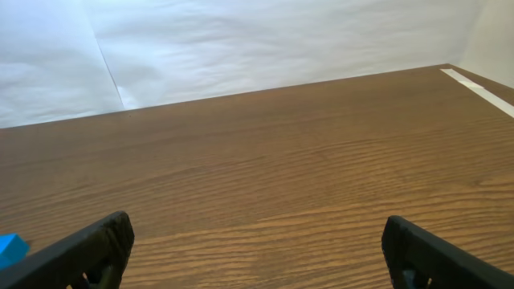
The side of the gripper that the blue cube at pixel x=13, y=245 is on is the left.
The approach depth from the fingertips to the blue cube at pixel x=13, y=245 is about 9 cm.
